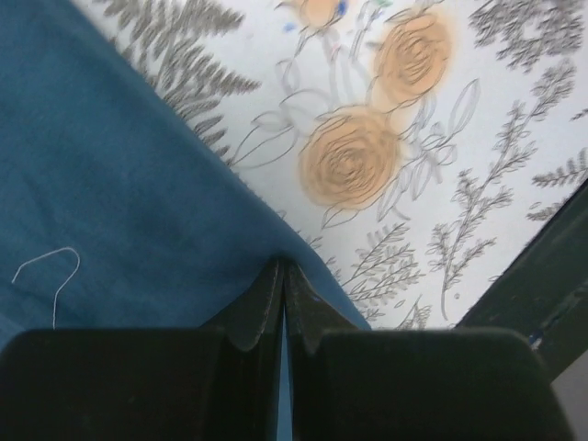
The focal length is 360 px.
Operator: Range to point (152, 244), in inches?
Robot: 5
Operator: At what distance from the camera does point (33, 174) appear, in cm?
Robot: 11
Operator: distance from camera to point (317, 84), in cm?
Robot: 12
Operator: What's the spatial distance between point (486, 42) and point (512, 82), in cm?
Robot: 2
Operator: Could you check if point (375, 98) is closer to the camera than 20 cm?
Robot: Yes
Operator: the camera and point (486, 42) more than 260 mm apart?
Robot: No
